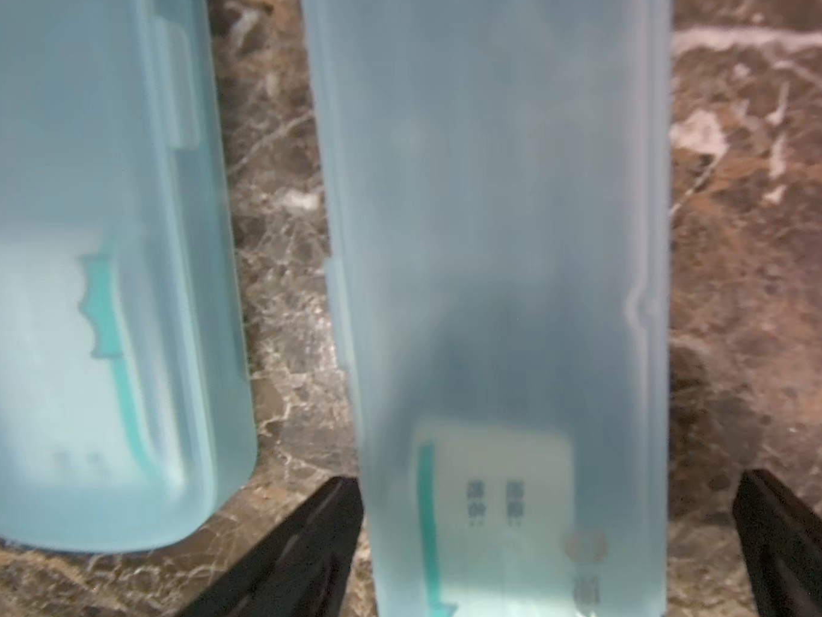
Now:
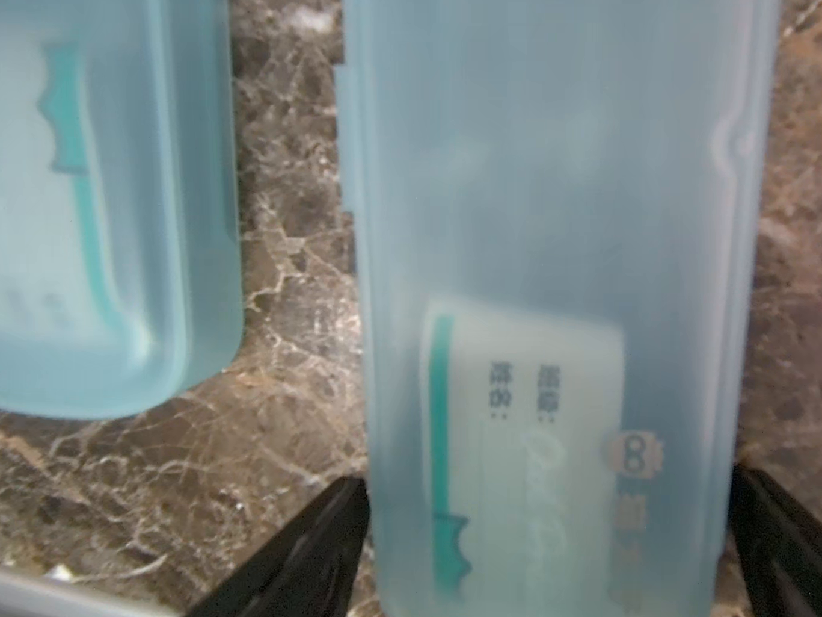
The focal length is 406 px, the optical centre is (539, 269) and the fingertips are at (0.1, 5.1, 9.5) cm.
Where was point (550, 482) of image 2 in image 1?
[522, 571]
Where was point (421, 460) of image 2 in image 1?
[415, 559]
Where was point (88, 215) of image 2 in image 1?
[125, 386]
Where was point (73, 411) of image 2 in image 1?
[118, 543]
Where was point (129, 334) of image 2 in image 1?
[164, 477]
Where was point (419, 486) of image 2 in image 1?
[415, 579]
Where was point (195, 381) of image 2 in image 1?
[220, 503]
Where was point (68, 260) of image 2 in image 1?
[108, 421]
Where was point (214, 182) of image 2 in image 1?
[227, 341]
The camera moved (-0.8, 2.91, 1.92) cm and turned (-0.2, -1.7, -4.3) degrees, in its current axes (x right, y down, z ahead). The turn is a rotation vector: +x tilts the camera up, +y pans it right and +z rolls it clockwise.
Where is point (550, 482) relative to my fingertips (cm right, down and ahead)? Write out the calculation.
In image 1: (522, 571)
Lens distortion: small, but non-square pixels can throw off triangulation
Depth ~ 8.8 cm
Right of the camera ~ 0.2 cm
Down from the camera ~ 4.3 cm
Offset = (right, down, depth) - fingertips = (0.2, 4.3, 8.8) - (0.1, 5.1, 9.5) = (0.1, -0.8, -0.7) cm
Between the fingers? yes
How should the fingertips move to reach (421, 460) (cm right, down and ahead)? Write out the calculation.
In image 1: (415, 559)
Lens distortion: small, but non-square pixels can throw off triangulation
Depth ~ 9.0 cm
Right of the camera ~ -2.6 cm
Down from the camera ~ 3.9 cm
Offset = (right, down, depth) - fingertips = (-2.6, 3.9, 9.0) - (0.1, 5.1, 9.5) = (-2.7, -1.2, -0.5) cm
Between the fingers? maybe
